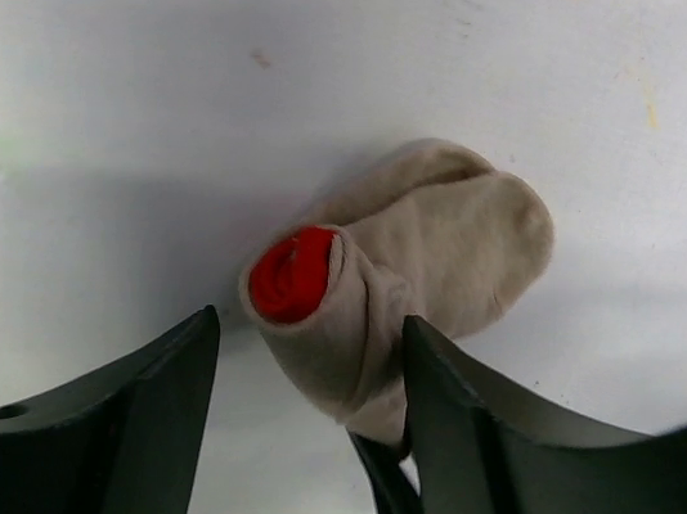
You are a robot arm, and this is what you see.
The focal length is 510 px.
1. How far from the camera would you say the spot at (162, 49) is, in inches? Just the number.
4.6
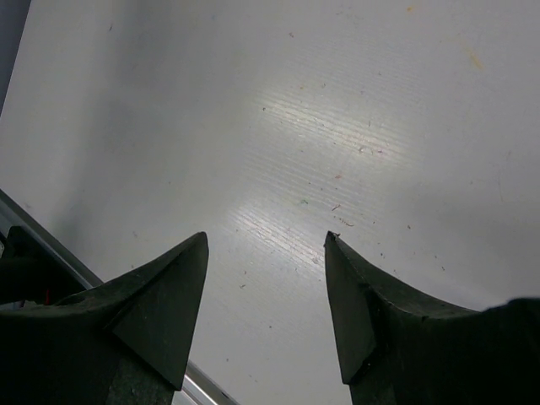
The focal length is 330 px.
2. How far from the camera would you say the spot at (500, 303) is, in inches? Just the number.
9.4
